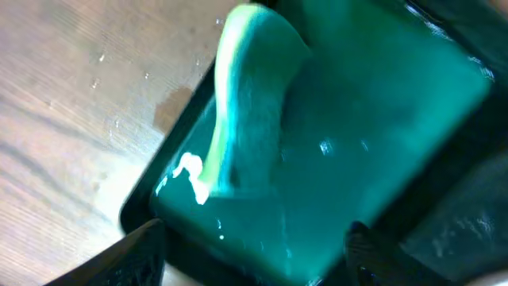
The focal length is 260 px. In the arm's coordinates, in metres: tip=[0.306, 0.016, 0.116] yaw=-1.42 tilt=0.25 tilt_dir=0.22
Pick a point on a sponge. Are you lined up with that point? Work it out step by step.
Sponge: pixel (247, 103)
Where the gripper would land: (256, 170)
Error right in the image ≈ -0.007 m
Error up in the image ≈ 0.043 m
Image right, in the arm's axes = (cos(yaw), sin(yaw)) = (cos(-1.42), sin(-1.42)) = (0.150, -0.989)
Image up, in the arm's axes = (-sin(yaw), cos(yaw)) = (0.989, 0.150)
Move = error right × image right + error up × image up = -0.007 × (0.150, -0.989) + 0.043 × (0.989, 0.150) = (0.041, 0.013) m
New position = tip + move = (0.306, 0.016) + (0.041, 0.013) = (0.347, 0.029) m
Distance to move = √(0.041² + 0.013²) = 0.043 m
Lined up (within 0.02 m)? 0.043 ≥ 0.02, so no
